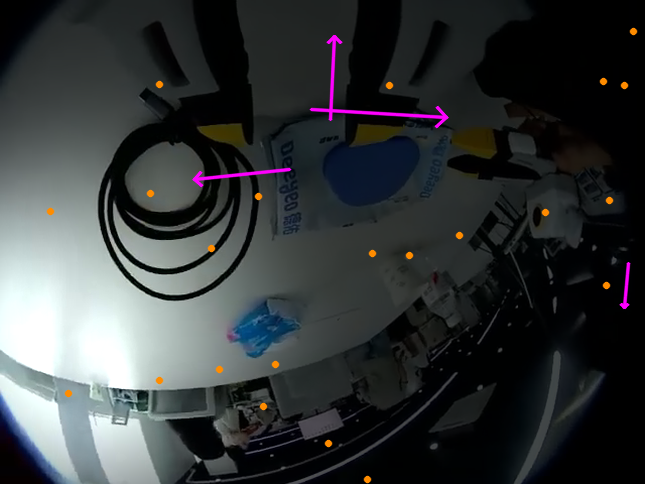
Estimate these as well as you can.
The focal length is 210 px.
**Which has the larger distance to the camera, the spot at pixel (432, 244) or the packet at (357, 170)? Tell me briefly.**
The spot at pixel (432, 244) is more distant.

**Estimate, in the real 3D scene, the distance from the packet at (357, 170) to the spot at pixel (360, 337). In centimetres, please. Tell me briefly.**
About 93.7 cm, straight-line.

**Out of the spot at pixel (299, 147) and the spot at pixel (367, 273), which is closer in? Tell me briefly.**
It's the spot at pixel (299, 147).

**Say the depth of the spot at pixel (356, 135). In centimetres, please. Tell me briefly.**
9.4 cm or so.

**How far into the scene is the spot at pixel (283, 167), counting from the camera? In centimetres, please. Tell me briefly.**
Somewhere near 15.5 cm.

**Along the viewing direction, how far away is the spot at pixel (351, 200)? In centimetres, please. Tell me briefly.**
Close to 21.3 cm.

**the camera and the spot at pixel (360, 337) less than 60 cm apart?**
no

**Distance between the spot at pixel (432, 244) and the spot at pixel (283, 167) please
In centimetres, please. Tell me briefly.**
That's roughly 43.6 cm.

